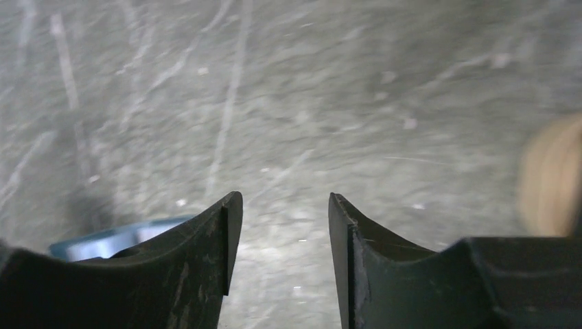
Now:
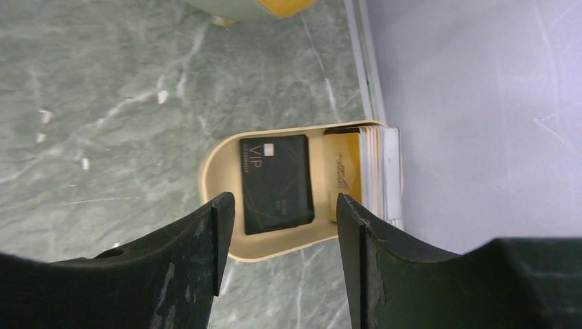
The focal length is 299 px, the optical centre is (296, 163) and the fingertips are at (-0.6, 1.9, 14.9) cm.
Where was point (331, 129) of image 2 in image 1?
out of view
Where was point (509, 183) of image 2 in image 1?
out of view
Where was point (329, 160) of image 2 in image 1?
out of view
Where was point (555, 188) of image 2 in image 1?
out of view
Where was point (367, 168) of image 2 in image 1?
out of view
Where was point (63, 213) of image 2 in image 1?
[384, 165]
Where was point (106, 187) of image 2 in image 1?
[423, 148]
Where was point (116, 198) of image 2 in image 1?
[428, 161]
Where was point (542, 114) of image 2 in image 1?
out of view
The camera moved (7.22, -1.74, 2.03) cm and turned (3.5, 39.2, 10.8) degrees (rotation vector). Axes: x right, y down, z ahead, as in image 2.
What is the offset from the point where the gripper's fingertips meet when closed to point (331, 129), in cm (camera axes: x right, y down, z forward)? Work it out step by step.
Same point in image 1: out of view, so can't triangulate
Depth by eye ≈ 28.4 cm
Right of the camera = (x - centre x) * depth / focal length = (331 - 296) * 28.4 / 299 = 3.3 cm
Down from the camera = (y - centre y) * depth / focal length = (129 - 163) * 28.4 / 299 = -3.2 cm
Offset = (right, down, depth) - fingertips = (3.3, -3.2, 28.4) - (-0.6, 1.9, 14.9) = (3.9, -5.1, 13.5) cm
Between the fingers? no
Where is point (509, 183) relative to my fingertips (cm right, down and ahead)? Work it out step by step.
Same point in image 1: out of view, so can't triangulate
Depth by eye ≈ 27.0 cm
Right of the camera ≈ 19.5 cm
Down from the camera ≈ 1.9 cm
Offset = (right, down, depth) - fingertips = (19.5, 1.9, 27.0) - (-0.6, 1.9, 14.9) = (20.1, 0.0, 12.1) cm
Between the fingers? no
